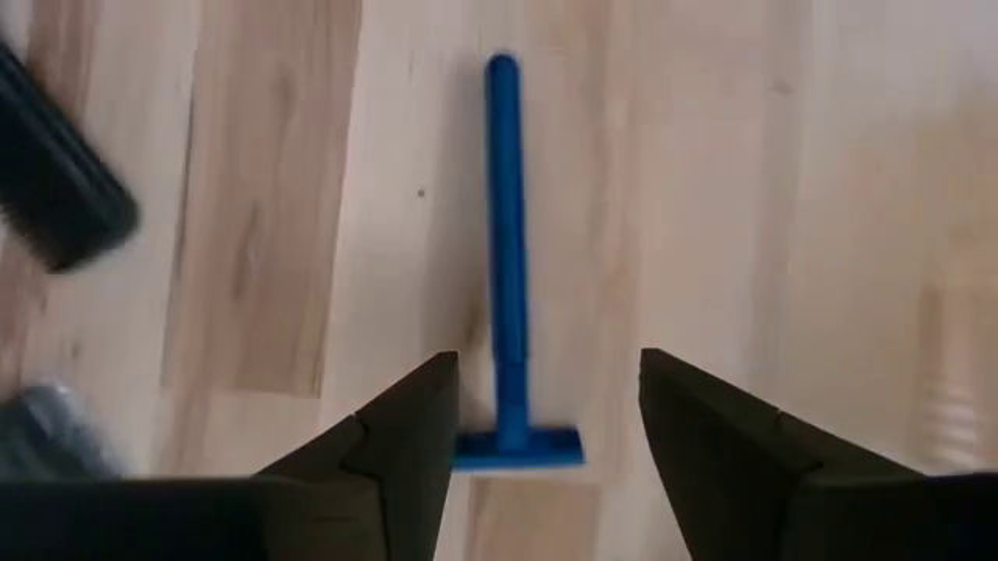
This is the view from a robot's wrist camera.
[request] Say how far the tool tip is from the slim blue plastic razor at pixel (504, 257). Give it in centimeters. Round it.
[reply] 4 centimeters.
